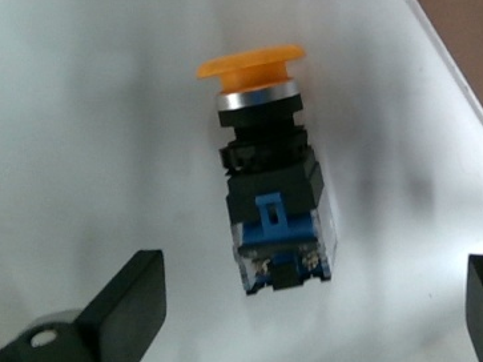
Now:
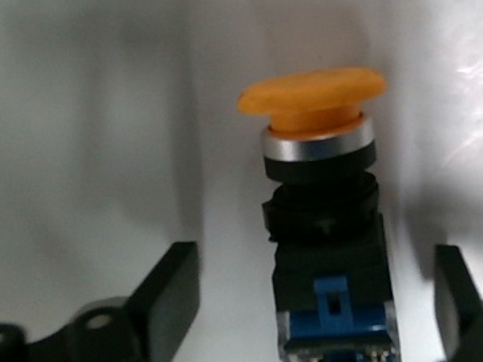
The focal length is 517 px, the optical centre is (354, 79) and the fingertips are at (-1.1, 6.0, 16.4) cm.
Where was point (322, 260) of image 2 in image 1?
[262, 182]
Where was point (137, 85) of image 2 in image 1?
[124, 63]
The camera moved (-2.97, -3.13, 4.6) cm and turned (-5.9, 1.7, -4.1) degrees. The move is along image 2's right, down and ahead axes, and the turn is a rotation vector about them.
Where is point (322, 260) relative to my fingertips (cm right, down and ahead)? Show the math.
Match in image 1: (262, 182)
Lens distortion: small
Without the rotation = (262, 182) rotated by (5.9, -1.7, 4.1) degrees = (242, 121)
Shift in y = 121 − 260 = -139 px
Pixels from centre = 121 − 79 = 42 px
Depth = (focal length × move down − pixels from centre × move ahead) ÷ shift = (517 × (-3.13) − 42 × 4.6) ÷ (-139) = (-1618.21 − 193.2) ÷ (-139) = -1811.41 ÷ (-139) = 13.0 cm
Right of the camera = (x − centre x) × depth ÷ focal length = (322 − 354) × 13.0 ÷ 517 = -0.8 cm
Down from the camera = (y − centre y) × depth ÷ focal length = (260 − 79) × 13.0 ÷ 517 = 4.6 cm
Offset = (right, down, depth) − fingertips = (-0.8, 4.6, 13.0) − (-1.1, 6.0, 16.4) = (0.3, -1.4, -3.4) cm
If I closed now, would that point be between the fingertips? maybe
